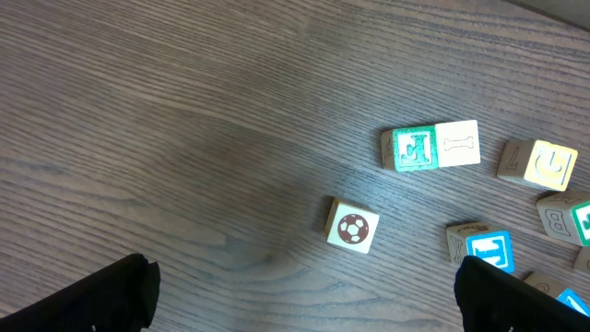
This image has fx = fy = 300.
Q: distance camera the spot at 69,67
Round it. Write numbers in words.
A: twenty-four centimetres
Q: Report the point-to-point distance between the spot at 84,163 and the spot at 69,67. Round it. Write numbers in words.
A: eight centimetres
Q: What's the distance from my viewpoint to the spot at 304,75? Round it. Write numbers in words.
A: twenty-four centimetres
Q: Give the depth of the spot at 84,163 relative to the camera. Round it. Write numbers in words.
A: twenty-four centimetres
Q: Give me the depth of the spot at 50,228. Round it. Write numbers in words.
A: twenty-four centimetres
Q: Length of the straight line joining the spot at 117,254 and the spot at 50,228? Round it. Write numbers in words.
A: six centimetres
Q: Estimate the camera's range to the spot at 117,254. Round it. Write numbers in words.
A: twenty-four centimetres
